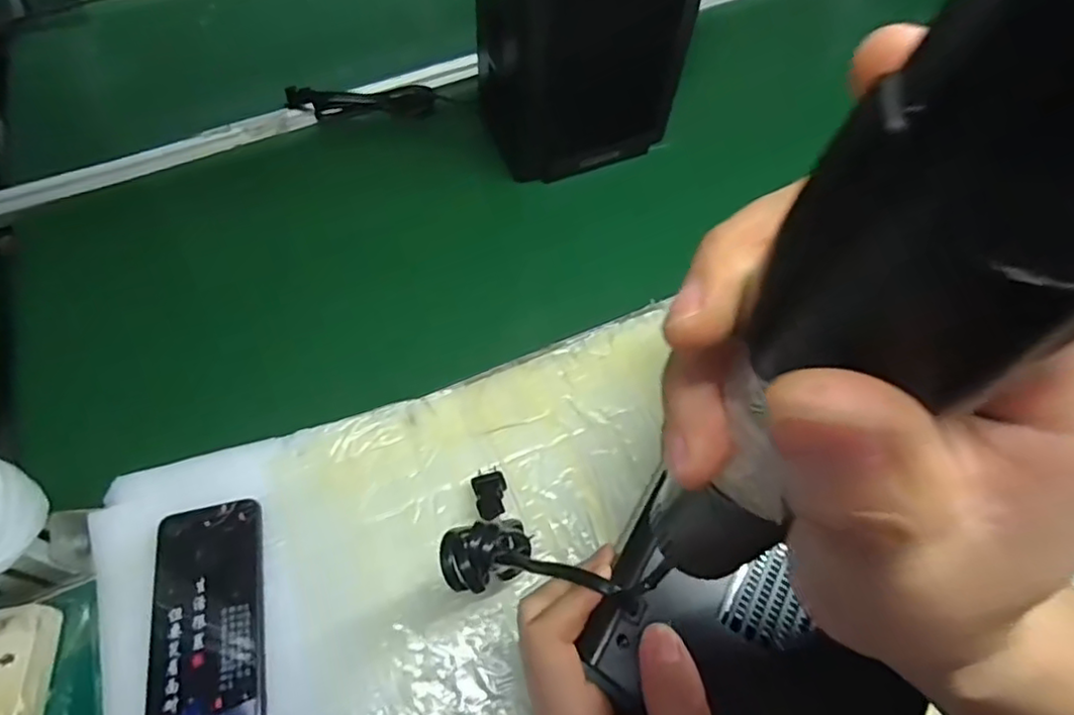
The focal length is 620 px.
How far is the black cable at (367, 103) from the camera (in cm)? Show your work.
Opposite edges: (286, 102), (450, 100)
True span ≈ 20.2 cm
Apparent span = sqrt((450 - 286)^2 + (102 - 100)^2) = 164 px
Depth = focal length * true span / apparent span = 620 * 20.2 / 164 = 76.4 cm
